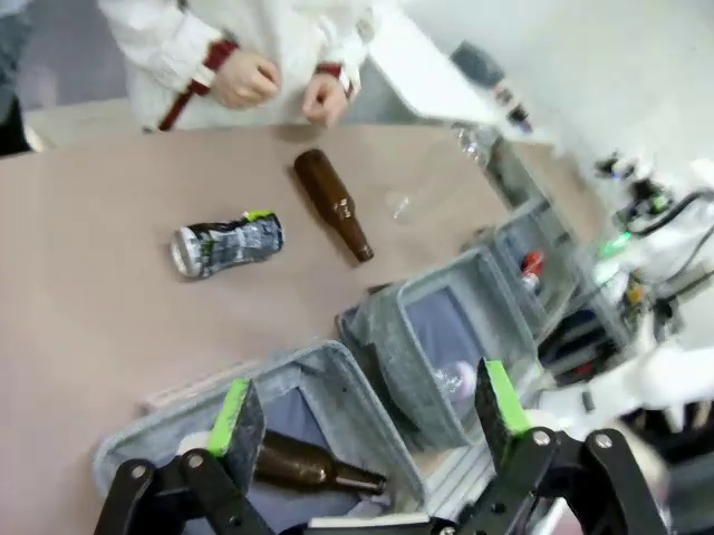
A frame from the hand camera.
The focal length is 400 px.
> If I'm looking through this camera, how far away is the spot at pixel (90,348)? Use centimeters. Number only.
34
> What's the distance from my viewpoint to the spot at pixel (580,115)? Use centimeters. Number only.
281
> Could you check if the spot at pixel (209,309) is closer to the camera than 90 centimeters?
yes
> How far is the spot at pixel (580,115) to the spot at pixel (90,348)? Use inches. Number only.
139
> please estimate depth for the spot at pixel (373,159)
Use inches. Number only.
31
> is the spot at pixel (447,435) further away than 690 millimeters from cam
no
